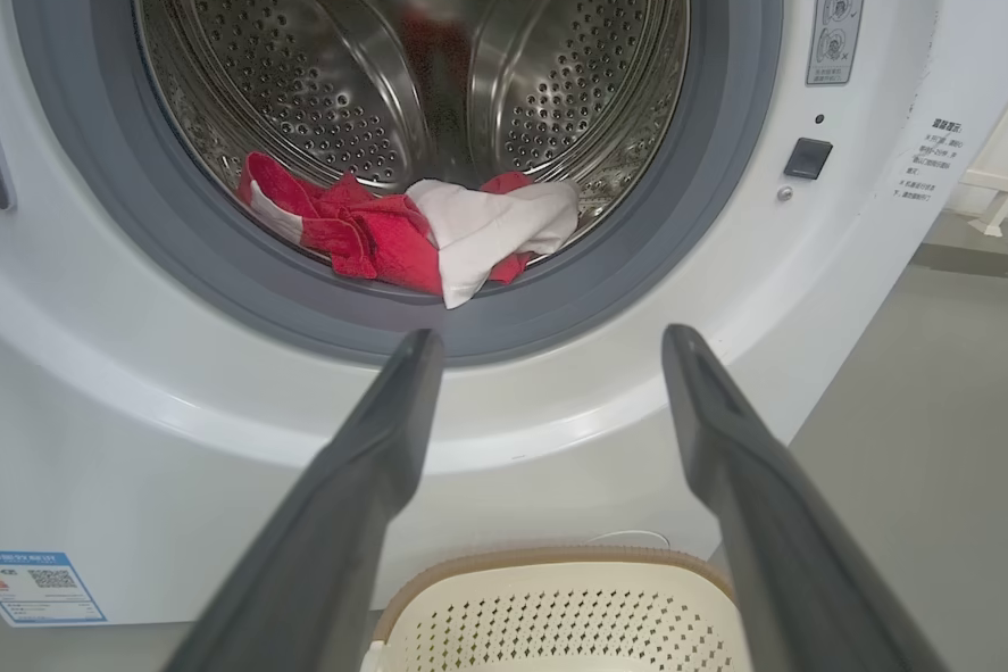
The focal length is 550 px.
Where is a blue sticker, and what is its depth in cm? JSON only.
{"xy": [32, 581], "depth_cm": 38.6}
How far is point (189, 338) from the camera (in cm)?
31.0
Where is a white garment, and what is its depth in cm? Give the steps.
Position in the image: (486, 226)
Endpoints: (435, 244), (576, 195)
Apparent size = √((576 − 435)² + (244 − 195)²) = 149 px
Physical size ≈ 11.2 cm
Distance from the camera = focal length × physical size / apparent size = 550 × 11.2 / 149 = 41.3 cm
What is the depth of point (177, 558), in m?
0.396
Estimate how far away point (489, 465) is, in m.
0.391
